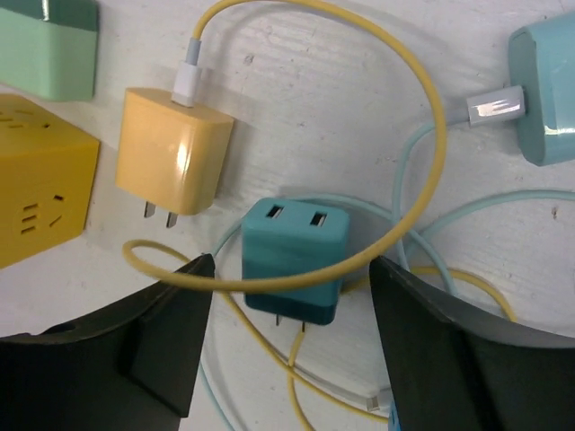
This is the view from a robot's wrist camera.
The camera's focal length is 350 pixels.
After a quarter turn clockwise, is the teal plug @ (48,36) below or above the small teal block @ (542,53)?
Above
Shifting the teal charger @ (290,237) which way, left or right in the camera view, would widen the horizontal gap between it and the small teal block @ (542,53)?
Left
Is pulling the teal plug to the left in the photo a way to move it away from the teal charger?
Yes
